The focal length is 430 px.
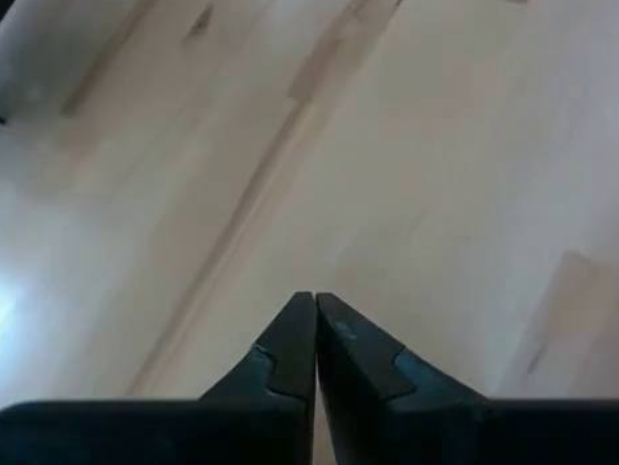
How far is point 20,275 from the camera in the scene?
0.176 meters

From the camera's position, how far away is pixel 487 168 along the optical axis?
0.476ft

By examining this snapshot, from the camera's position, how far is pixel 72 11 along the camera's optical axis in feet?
0.749

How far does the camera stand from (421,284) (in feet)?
0.451

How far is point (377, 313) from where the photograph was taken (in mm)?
138

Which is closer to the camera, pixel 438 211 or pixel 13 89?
pixel 438 211

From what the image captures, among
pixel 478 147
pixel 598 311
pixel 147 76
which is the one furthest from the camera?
pixel 147 76

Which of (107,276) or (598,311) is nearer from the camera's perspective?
(598,311)

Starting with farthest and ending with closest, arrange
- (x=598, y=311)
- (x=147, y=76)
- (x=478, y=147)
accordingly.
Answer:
(x=147, y=76) > (x=478, y=147) > (x=598, y=311)

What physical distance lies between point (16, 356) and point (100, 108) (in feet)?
0.380

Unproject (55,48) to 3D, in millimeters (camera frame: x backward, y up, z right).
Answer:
(-221, 99, -137)

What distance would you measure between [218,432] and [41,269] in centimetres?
17.6

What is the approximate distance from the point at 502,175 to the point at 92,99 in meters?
0.183

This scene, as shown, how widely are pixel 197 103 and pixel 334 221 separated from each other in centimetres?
8.4

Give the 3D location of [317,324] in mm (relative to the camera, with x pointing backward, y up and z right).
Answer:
(-87, -19, 1)

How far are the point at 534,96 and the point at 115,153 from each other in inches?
6.53

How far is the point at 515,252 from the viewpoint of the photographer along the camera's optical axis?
13.4 centimetres

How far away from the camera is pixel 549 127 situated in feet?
0.475

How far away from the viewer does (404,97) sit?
0.161 m

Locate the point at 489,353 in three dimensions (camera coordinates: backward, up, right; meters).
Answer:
(-0.127, -0.035, 0.051)

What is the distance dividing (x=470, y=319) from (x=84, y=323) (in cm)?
13.9

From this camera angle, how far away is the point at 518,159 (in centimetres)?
14.4
